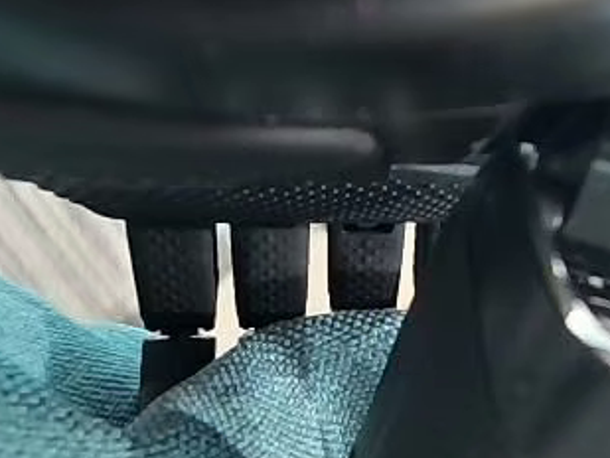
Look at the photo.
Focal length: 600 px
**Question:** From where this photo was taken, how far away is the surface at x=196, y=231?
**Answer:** Its depth is about 4.7 in.

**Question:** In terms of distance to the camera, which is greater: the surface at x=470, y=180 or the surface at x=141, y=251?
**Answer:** Farther: the surface at x=141, y=251

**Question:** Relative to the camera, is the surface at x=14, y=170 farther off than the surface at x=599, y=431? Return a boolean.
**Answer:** true

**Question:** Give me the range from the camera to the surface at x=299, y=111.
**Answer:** I'd estimate 2.5 in.

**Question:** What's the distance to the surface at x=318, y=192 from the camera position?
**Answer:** The camera is 3.6 in from the surface at x=318, y=192.

